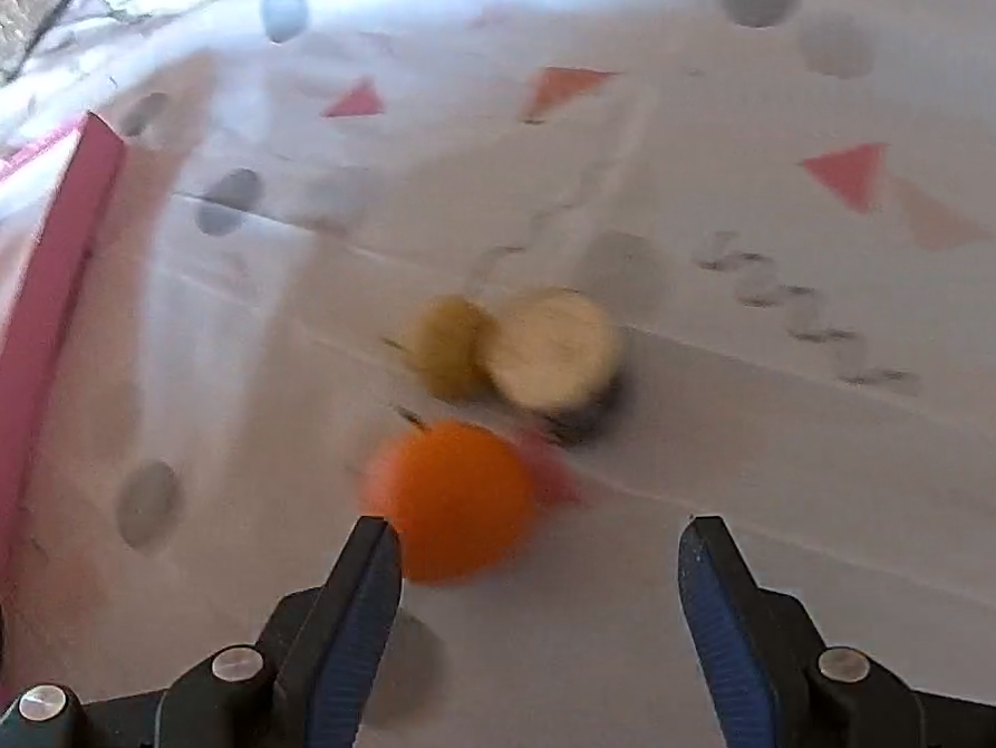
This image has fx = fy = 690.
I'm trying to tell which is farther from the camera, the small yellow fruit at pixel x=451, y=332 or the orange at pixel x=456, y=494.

The small yellow fruit.

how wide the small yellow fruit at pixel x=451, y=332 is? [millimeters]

19mm.

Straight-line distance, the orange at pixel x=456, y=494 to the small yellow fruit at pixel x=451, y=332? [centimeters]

4.7cm.

